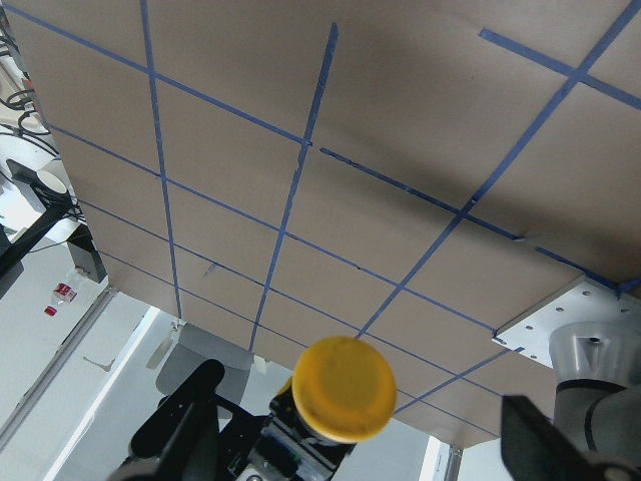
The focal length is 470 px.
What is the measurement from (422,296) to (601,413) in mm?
332

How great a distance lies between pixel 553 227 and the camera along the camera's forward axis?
0.61 m

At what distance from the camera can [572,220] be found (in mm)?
589

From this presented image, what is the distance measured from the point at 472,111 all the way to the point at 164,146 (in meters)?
0.49

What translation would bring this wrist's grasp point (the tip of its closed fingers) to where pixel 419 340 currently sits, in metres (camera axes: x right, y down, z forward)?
(0.191, 0.147, 0.811)

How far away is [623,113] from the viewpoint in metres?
0.46

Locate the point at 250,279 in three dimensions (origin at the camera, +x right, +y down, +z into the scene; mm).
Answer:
(-158, 82, 1037)

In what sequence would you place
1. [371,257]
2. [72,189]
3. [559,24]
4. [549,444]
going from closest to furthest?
[549,444] < [559,24] < [371,257] < [72,189]

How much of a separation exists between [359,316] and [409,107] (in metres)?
0.55

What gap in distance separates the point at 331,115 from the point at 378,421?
0.52 meters

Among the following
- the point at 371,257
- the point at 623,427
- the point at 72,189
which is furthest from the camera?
the point at 72,189

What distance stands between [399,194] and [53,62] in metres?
0.55

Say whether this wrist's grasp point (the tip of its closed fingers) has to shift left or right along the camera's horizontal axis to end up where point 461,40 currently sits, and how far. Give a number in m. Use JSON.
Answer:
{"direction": "right", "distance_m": 0.125}

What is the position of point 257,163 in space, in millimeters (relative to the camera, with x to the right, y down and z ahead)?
(-99, -121, 718)

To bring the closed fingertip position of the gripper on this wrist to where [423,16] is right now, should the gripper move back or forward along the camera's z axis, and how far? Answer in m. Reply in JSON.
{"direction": "forward", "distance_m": 0.293}

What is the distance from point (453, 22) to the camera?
44.8 cm

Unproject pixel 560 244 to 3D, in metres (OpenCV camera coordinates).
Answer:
(0.322, 0.002, 0.628)

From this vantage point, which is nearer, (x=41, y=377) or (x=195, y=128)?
(x=195, y=128)

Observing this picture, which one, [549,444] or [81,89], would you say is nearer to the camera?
[549,444]

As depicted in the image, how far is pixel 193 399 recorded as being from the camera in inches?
12.78

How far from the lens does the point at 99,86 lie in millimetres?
696

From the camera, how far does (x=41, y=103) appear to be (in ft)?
2.54

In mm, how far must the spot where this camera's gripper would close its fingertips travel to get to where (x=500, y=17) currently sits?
407

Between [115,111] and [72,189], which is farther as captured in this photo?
[72,189]

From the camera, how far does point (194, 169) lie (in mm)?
786

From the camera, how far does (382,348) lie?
3.486 feet

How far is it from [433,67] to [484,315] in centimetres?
49.5
